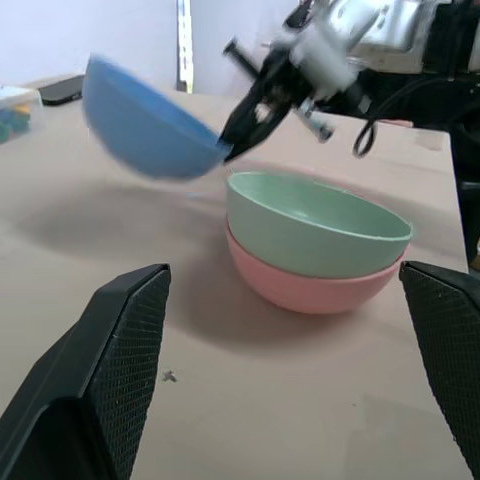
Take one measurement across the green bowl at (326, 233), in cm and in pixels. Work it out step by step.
Real size ≈ 12.1 cm
Opposite edges: (227, 201), (398, 257)
Size in the image = sqrt((398 - 227)^2 + (257 - 201)^2) = 180 px
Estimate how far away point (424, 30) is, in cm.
33.3
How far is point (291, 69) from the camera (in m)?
0.32
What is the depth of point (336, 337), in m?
0.28
